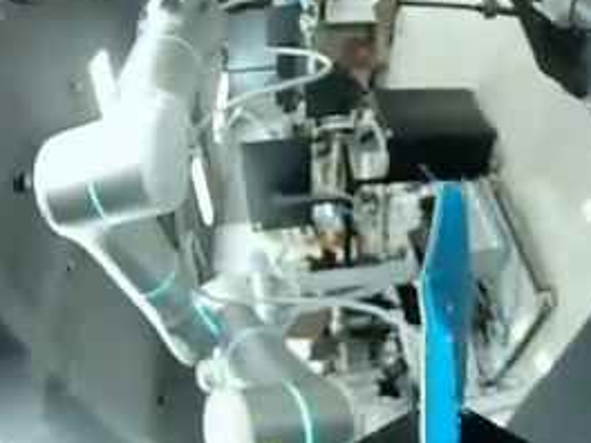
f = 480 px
the surface at 95,327 z-depth: 377 cm.
depth to the surface at 45,296: 314 cm.
the surface at 587,36 depth from viewpoint: 86 cm.
lens-to-surface at 74,218 distance: 51 cm.
range to the surface at 260,59: 491 cm.
dist the surface at 258,224 to the surface at 95,327: 219 cm.
the surface at 95,291 z-depth: 386 cm.
